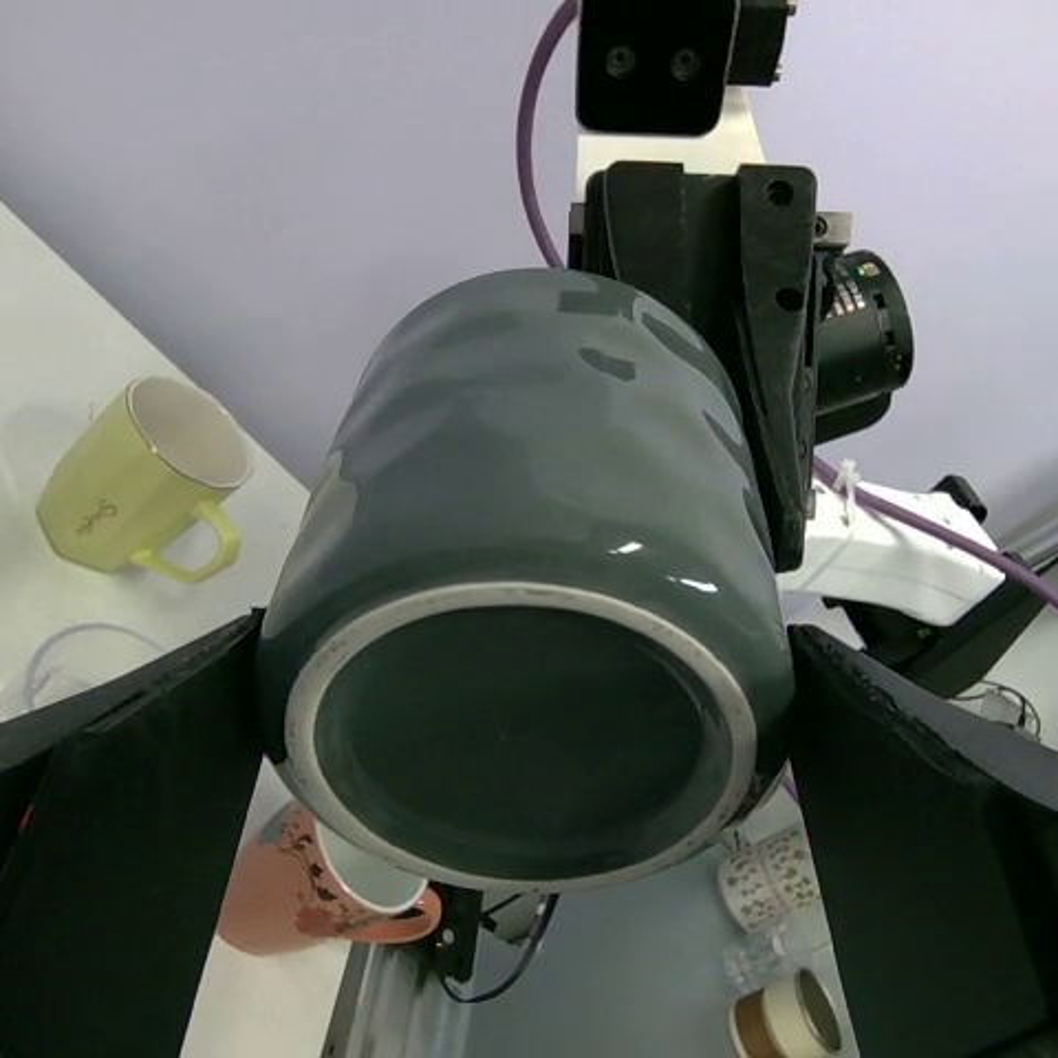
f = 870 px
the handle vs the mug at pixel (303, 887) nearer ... the mug
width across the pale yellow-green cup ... 10 centimetres
